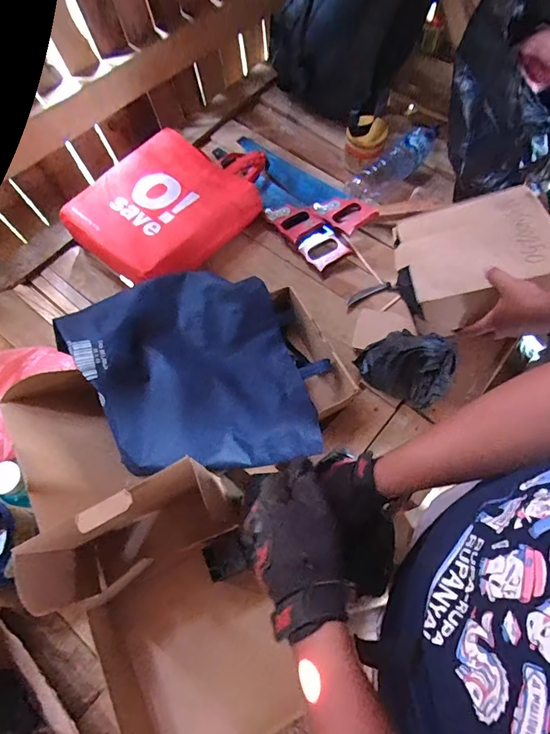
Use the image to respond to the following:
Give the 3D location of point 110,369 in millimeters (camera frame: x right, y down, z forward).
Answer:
(-256, 3, 670)

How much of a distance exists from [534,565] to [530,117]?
2.519 feet

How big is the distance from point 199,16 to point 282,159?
458 mm

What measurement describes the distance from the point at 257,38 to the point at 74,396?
1.289 m

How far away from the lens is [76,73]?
1.005 m

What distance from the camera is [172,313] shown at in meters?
0.787

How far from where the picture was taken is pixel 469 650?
0.928 feet

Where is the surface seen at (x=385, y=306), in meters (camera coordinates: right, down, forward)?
(0.239, -0.130, 0.931)

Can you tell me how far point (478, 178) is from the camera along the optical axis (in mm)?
909

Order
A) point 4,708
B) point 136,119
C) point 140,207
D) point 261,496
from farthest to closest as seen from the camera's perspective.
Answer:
point 136,119, point 140,207, point 4,708, point 261,496

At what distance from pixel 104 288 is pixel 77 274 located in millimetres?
78

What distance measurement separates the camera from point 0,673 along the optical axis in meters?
0.684

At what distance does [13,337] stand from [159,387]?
488mm

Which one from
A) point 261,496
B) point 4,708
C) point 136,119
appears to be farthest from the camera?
point 136,119

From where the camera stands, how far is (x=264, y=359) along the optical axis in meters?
0.789

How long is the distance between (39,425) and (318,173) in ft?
2.858

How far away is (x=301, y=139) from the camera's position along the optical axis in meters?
1.196

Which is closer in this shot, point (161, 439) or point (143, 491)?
point (143, 491)

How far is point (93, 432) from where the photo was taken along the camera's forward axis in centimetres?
73.0

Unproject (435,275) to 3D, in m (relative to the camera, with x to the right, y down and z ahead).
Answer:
(0.284, -0.161, 0.759)

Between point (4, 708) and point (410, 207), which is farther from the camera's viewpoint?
point (410, 207)

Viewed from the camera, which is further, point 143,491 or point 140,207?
point 140,207

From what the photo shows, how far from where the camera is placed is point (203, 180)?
3.278 ft
